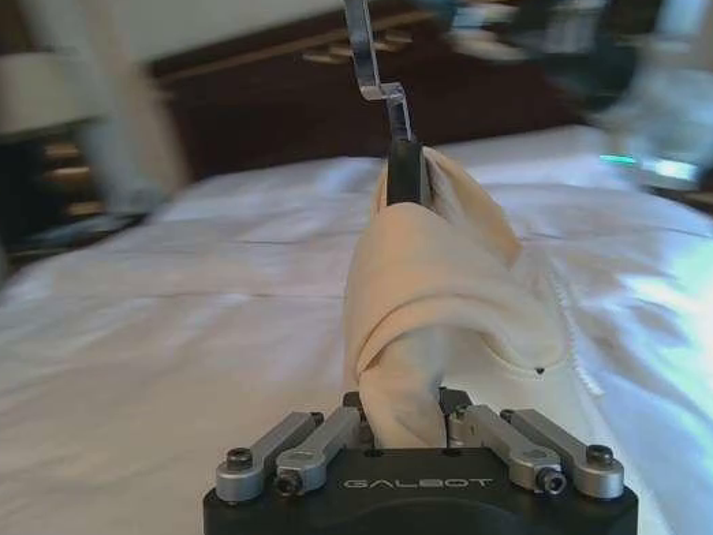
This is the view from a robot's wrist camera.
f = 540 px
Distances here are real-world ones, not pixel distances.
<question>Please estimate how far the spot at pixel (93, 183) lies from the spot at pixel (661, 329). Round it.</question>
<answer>253 cm</answer>
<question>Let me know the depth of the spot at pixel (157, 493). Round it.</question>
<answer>66 cm</answer>
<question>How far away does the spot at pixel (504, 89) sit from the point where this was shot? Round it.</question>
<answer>181 cm</answer>
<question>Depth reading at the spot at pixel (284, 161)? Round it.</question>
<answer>225 cm</answer>
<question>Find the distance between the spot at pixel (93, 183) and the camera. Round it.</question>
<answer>257 cm</answer>
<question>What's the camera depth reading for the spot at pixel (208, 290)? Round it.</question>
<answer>124 cm</answer>
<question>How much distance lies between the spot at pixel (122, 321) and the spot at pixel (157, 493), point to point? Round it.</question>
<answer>63 cm</answer>
